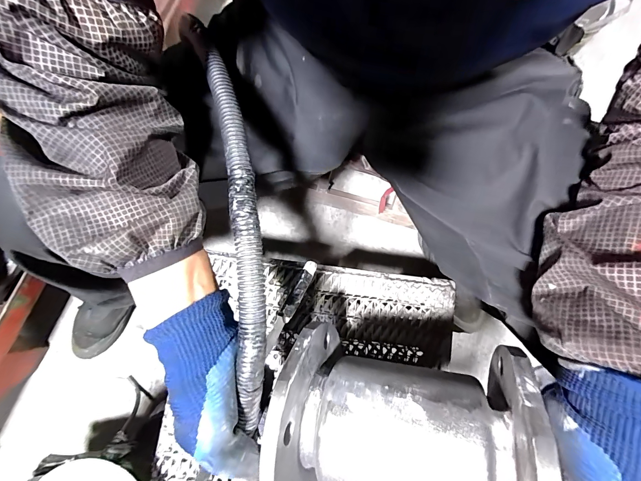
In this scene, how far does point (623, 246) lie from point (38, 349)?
89.0 cm

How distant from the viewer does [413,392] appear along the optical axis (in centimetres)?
25.5

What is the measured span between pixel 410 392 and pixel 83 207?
0.283m

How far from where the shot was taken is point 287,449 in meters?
0.247

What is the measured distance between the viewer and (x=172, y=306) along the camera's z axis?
677mm

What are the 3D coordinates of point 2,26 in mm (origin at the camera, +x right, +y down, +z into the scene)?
(-169, -114, 160)

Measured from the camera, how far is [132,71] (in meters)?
0.201

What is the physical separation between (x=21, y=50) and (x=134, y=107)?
5.9 cm

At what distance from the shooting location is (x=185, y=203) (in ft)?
0.703

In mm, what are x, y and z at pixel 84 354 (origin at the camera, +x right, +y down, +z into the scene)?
(-463, 223, 593)

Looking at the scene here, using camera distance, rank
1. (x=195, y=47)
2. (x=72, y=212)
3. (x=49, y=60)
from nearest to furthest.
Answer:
(x=49, y=60)
(x=72, y=212)
(x=195, y=47)

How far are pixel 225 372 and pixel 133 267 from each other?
0.099m

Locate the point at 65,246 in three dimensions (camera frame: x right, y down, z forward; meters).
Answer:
(-0.160, 0.004, 0.190)

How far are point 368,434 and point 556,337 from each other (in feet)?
0.510

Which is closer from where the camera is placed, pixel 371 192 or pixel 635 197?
pixel 635 197

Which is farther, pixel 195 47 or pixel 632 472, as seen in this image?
pixel 195 47

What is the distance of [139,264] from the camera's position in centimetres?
20.9

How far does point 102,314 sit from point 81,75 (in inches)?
21.30

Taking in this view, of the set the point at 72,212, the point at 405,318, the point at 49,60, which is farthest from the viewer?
the point at 405,318

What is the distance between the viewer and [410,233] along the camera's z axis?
2.166ft

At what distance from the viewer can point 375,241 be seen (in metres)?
0.668

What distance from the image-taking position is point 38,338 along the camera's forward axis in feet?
1.971

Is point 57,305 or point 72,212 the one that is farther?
point 57,305
